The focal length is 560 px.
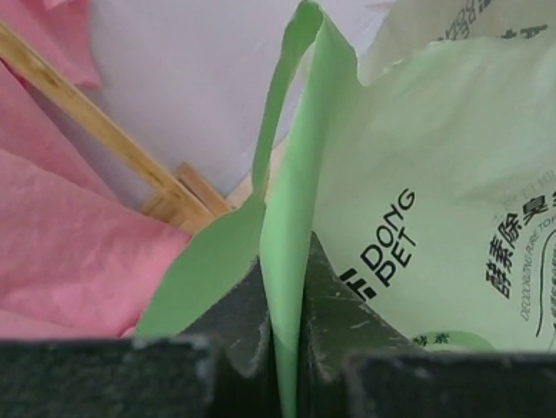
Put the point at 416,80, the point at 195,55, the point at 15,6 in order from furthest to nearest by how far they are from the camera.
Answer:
the point at 195,55 > the point at 15,6 > the point at 416,80

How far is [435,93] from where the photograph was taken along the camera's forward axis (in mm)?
161

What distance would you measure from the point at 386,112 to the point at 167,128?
485 millimetres

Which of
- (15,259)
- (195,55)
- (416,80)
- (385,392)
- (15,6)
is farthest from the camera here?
(195,55)

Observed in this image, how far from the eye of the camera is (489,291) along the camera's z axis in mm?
179

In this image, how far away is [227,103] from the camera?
0.63 metres

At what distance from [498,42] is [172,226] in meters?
0.44

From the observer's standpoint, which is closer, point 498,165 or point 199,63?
point 498,165

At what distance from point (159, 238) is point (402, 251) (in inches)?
16.29

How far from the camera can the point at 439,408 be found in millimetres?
32

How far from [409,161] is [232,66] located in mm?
484

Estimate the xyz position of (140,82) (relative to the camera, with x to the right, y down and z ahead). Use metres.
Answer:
(-0.143, -0.132, 0.578)

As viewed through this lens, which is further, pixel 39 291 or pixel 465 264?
pixel 39 291

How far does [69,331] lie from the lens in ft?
1.35

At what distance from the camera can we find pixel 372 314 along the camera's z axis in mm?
91

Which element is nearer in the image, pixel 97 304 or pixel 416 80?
pixel 416 80

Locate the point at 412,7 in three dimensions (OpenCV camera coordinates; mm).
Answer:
(46, -68, 184)

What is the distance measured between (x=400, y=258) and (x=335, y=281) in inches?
2.28

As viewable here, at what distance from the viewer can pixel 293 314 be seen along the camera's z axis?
0.09m

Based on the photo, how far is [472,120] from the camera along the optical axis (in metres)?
0.17

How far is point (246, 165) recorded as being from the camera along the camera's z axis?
66.4cm

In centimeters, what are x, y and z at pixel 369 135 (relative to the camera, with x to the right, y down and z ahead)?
(2.6, -2.1, 15.6)

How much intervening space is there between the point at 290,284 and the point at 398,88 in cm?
7.9
